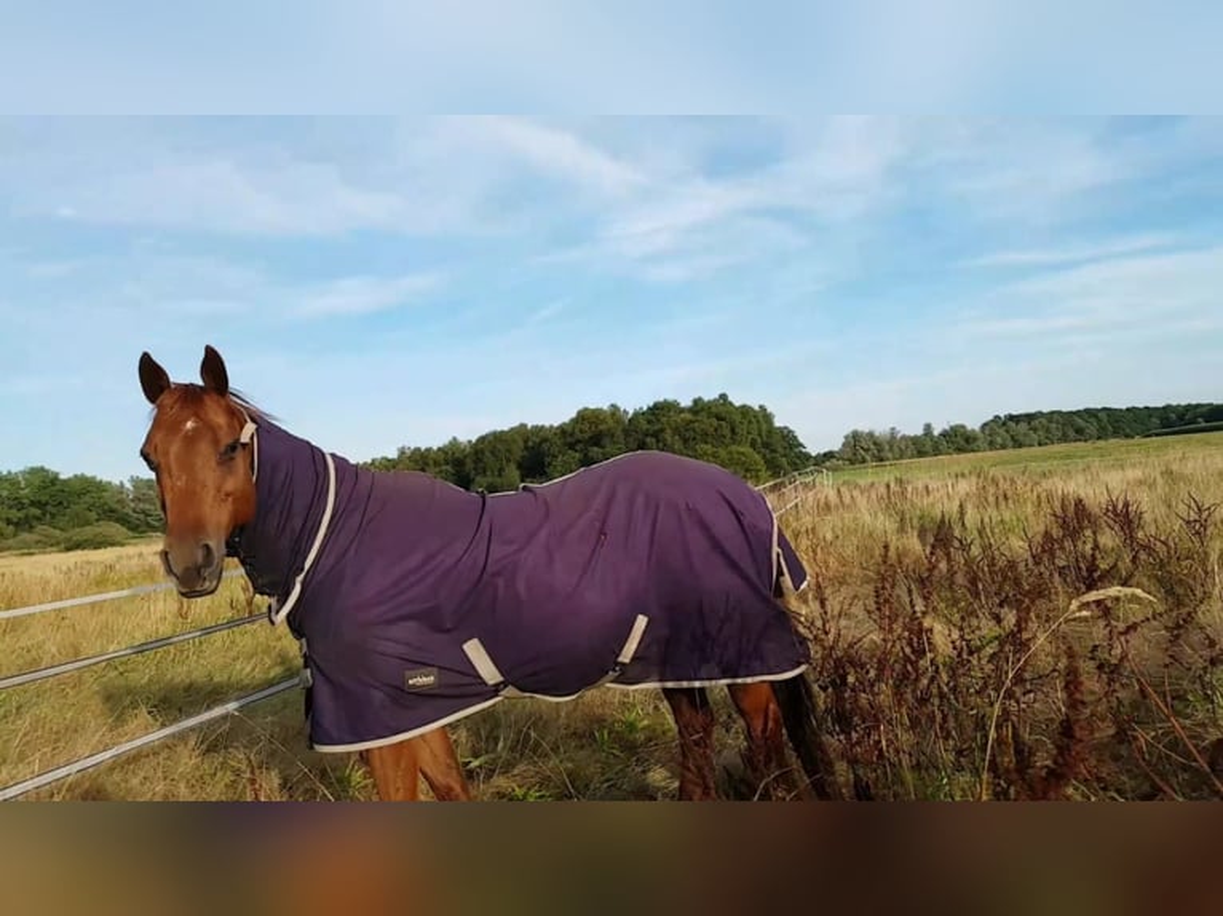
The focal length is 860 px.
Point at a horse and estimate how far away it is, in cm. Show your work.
Position in the image: (489, 589)
Edges: (163, 503), (805, 671)
Size in the image = √((805 - 163)² + (671 - 503)²) = 664 px
Actual size ≈ 205.0 cm
Distance = focal length × actual size / size in the image = 860 × 205.0 / 664 = 265.5 cm
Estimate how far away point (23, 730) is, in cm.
340.3
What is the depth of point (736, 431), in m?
3.20
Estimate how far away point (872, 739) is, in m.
2.83
